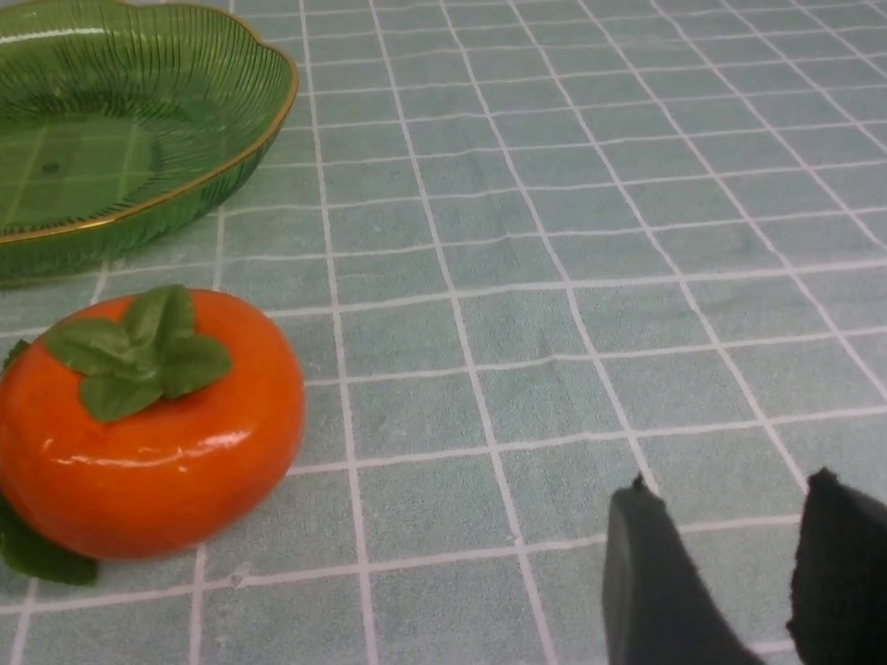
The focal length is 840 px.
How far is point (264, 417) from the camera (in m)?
0.226
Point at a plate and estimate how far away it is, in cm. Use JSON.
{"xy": [23, 137], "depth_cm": 42.1}
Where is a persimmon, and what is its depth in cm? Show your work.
Location: (147, 407)
Edges: (3, 497), (290, 348)
Apparent size = sqrt((290 - 3)**2 + (497 - 348)**2) = 323 px
True size ~ 8.5 cm
Depth = focal length * true size / apparent size = 840 * 8.5 / 323 = 22.1 cm
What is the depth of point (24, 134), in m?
0.422
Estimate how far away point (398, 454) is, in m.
0.270
